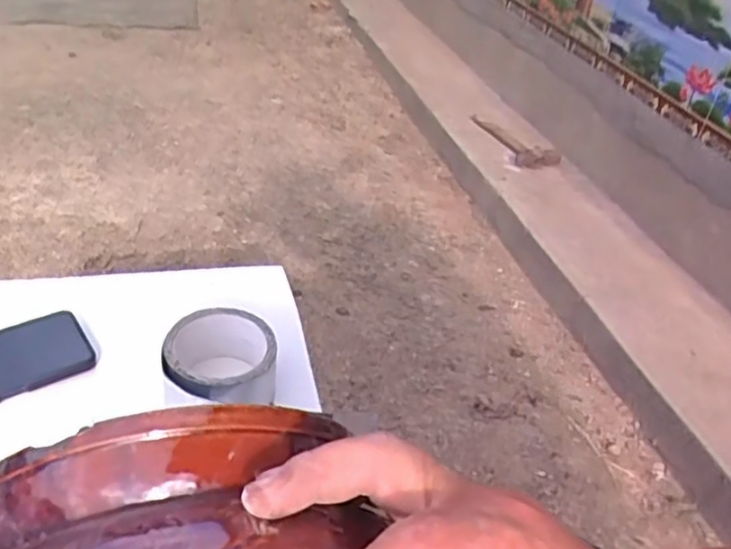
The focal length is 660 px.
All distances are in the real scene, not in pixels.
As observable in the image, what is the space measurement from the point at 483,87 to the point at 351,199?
0.73 meters

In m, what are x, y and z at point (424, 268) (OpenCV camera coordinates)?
(0.121, -0.012, 1.363)

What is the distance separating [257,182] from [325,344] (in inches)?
23.13

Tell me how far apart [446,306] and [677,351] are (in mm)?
398

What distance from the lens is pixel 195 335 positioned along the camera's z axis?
56.8 cm

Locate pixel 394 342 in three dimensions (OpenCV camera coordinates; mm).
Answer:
(50, 119, 1168)

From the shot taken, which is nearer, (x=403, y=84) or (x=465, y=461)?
(x=465, y=461)

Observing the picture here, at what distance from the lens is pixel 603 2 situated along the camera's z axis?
1.41 metres

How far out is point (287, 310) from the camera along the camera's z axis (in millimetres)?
674

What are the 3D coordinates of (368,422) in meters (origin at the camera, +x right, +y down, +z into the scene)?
(0.004, 0.227, 1.017)

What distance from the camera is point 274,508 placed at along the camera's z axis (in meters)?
0.23

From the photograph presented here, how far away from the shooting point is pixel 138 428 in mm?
246

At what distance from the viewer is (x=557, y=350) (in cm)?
121.2

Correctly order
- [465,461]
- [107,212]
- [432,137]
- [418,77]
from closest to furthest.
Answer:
1. [465,461]
2. [107,212]
3. [432,137]
4. [418,77]

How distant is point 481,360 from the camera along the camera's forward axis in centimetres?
116.1

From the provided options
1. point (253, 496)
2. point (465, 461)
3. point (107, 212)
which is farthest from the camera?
point (107, 212)

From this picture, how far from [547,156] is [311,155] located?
58.7cm

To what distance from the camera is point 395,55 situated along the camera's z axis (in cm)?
217.6

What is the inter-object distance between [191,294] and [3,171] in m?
1.10

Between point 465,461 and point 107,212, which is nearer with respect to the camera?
point 465,461

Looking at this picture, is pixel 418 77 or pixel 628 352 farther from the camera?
pixel 418 77

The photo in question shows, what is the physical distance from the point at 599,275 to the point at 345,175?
2.216 ft

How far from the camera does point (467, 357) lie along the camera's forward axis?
45.63 inches
